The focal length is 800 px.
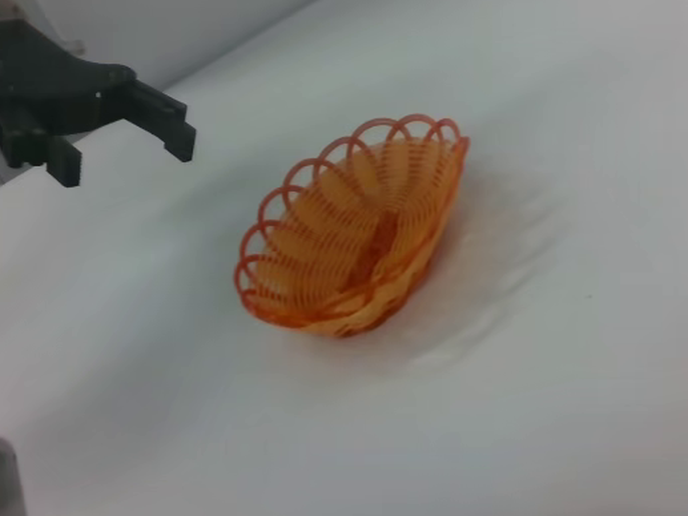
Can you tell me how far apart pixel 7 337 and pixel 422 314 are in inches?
13.08

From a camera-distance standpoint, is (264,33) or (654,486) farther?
(264,33)

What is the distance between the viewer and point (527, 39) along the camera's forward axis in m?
0.638

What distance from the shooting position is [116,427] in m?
0.454

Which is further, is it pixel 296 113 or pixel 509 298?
pixel 296 113

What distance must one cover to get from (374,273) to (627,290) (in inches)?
5.41

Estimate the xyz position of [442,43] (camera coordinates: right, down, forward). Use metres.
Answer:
(0.085, -0.186, 0.700)

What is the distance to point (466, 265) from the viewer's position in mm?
445

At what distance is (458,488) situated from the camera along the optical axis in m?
0.333

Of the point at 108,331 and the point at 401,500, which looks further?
the point at 108,331

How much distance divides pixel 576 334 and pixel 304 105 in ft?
1.335

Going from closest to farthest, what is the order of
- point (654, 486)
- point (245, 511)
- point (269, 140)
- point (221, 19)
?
point (654, 486) < point (245, 511) < point (269, 140) < point (221, 19)

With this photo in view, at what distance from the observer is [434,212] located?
451 millimetres

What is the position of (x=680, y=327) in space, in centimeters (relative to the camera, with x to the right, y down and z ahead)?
(14.5, 3.0, 35.3)

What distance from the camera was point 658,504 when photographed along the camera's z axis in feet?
0.966

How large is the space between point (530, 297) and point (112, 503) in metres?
0.234

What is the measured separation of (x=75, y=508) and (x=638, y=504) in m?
0.274

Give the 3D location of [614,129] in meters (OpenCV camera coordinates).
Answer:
(0.163, -0.078, 0.492)

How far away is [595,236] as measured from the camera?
0.422 m

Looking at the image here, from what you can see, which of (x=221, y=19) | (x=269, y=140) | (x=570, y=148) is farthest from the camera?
(x=221, y=19)

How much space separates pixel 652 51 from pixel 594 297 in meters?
0.240

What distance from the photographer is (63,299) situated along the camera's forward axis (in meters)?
0.602

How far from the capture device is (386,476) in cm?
35.2
